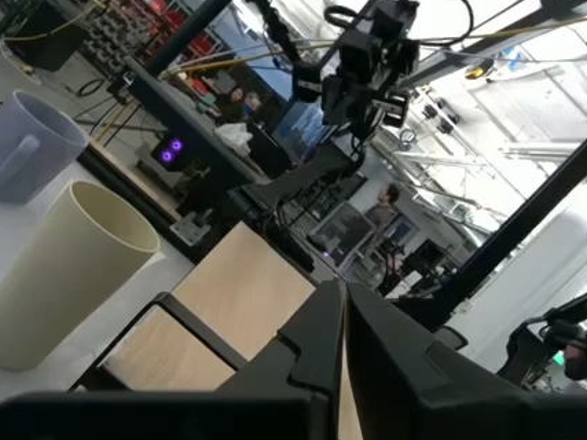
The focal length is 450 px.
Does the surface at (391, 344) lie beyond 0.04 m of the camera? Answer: yes
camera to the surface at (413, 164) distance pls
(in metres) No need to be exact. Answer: 4.8 m
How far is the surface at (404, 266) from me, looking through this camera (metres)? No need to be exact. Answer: 4.4 m
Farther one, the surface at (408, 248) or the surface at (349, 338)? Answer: the surface at (408, 248)
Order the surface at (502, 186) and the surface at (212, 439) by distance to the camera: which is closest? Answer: the surface at (212, 439)
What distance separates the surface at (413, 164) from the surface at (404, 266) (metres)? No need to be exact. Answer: 1.2 m
